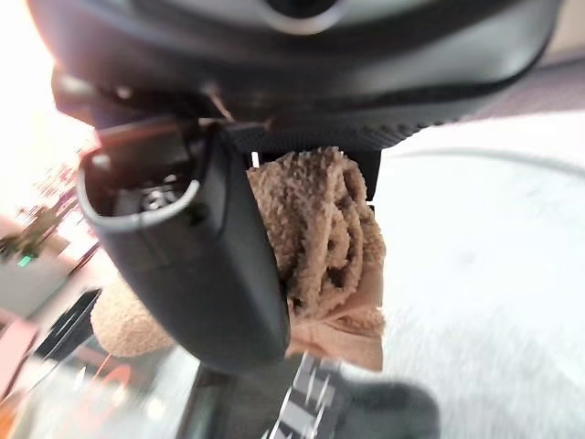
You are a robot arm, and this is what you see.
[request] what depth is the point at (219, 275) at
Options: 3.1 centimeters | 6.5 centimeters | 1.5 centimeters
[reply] 6.5 centimeters
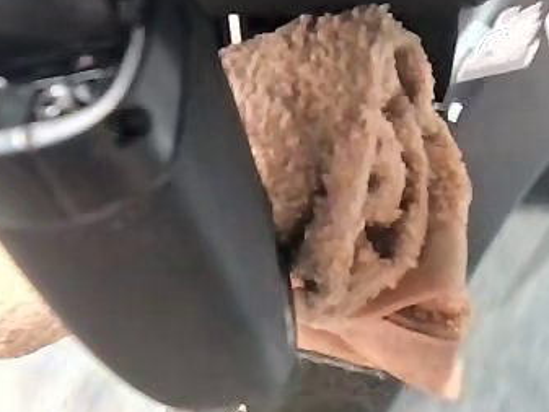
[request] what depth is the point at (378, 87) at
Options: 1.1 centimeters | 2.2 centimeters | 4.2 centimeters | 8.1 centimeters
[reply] 8.1 centimeters
